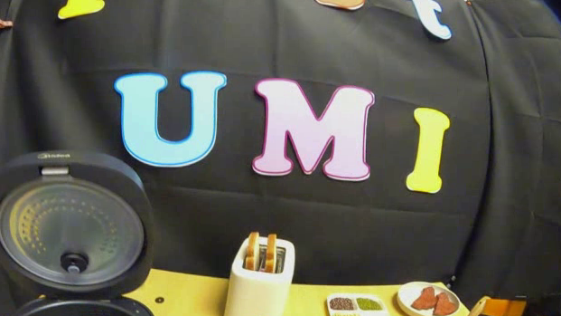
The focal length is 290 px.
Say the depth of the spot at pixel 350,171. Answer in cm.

83.6 centimetres

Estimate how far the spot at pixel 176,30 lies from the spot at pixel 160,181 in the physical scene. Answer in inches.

20.8 inches

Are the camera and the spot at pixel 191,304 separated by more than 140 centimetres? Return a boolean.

false

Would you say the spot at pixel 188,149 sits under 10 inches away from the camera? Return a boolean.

false

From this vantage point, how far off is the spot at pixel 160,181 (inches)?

29.9 inches

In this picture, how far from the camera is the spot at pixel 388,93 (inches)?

32.7 inches

